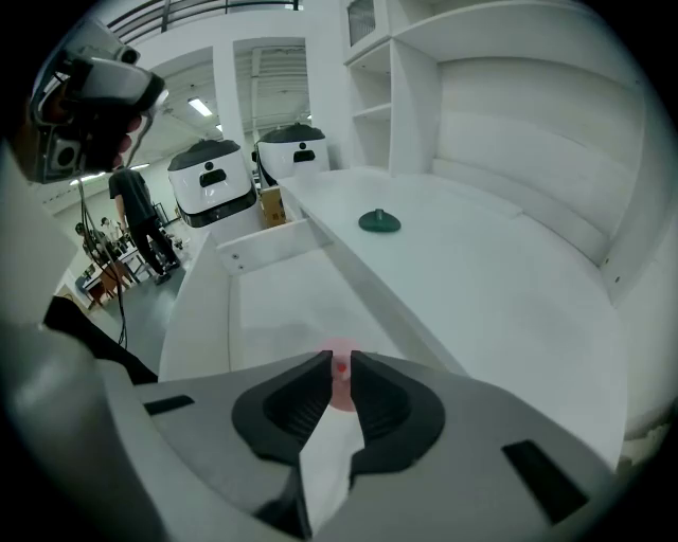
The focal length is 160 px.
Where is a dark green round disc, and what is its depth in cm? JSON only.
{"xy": [375, 220], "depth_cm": 19.2}
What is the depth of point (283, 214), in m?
0.943
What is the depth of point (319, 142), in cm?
102.4
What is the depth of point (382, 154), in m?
0.693
